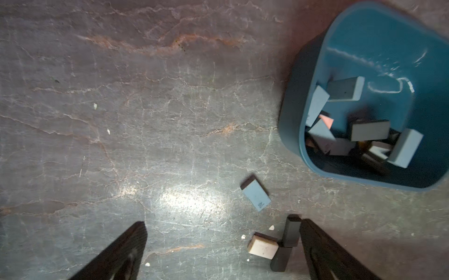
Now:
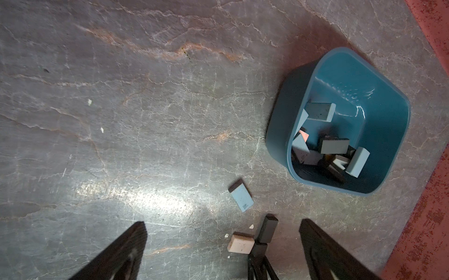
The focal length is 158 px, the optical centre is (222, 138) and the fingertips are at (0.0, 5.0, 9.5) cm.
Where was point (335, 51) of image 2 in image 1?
[352, 9]
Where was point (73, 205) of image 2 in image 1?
[90, 203]
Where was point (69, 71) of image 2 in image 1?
[75, 79]
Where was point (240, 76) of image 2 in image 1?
[241, 62]
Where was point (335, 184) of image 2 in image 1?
[375, 178]
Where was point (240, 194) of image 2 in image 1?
[253, 191]
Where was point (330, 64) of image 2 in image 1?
[349, 27]
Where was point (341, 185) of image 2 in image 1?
[383, 178]
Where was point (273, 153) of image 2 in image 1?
[288, 144]
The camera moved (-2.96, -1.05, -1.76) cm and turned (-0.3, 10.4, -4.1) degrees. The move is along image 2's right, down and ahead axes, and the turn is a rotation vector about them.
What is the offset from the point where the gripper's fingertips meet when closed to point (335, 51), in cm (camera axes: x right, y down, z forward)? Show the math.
In image 1: (352, 9)
Lens distortion: small
Corrected for the turn = (352, 9) rotated by (0.3, -10.4, 4.1) degrees = (318, 31)
Disparity in y = 31 - 51 = -20 px
Pixels from centre = 31 - 138 = -107 px
Depth = (focal length * move down - pixels from centre * move ahead) / disparity = (158 * (-1.05) - (-107) * (-1.76)) / (-20) = (-165.9 - 188.32) / (-20) = -354.22 / (-20) = 17.7 cm
Right of the camera ≈ 12.7 cm
Down from the camera ≈ -9.2 cm
From the fingertips = (right, down, depth) - fingertips = (12.7, -9.2, 17.7) - (0.0, 5.0, 9.5) = (12.7, -14.2, 8.2) cm
Between the fingers? no
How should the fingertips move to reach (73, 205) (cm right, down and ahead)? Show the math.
In image 1: (90, 203)
Lens distortion: small
Corrected for the turn = (90, 203) rotated by (0.3, -10.4, 4.1) degrees = (27, 202)
Disparity in x = 27 - 73 = -46 px
Pixels from centre = 27 - 222 = -195 px
Depth = (focal length * move right - pixels from centre * move ahead) / disparity = (158 * (-2.96) - (-195) * (-1.76)) / (-46) = (-467.68 - 343.2) / (-46) = -810.88 / (-46) = 17.6 cm
Right of the camera ≈ -16.7 cm
Down from the camera ≈ 7.0 cm
From the fingertips = (right, down, depth) - fingertips = (-16.7, 7.0, 17.6) - (0.0, 5.0, 9.5) = (-16.7, 2.0, 8.1) cm
Between the fingers? no
